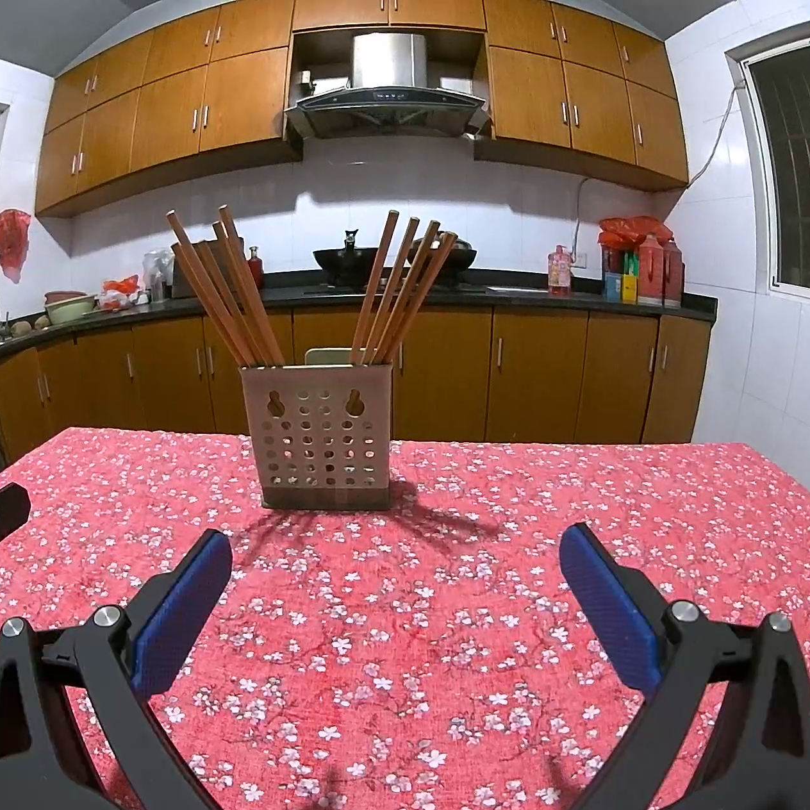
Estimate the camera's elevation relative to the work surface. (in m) 0.218
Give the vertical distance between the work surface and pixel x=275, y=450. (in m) 0.063
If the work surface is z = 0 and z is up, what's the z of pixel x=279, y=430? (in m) 0.084
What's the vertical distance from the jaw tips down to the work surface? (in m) 0.138
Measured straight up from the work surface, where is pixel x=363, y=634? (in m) 0.000
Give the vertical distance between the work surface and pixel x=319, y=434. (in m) 0.080
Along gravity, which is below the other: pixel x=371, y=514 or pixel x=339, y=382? pixel x=371, y=514
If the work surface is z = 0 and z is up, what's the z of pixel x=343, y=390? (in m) 0.121
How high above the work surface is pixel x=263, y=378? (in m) 0.133
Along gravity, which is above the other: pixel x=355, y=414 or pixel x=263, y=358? pixel x=263, y=358
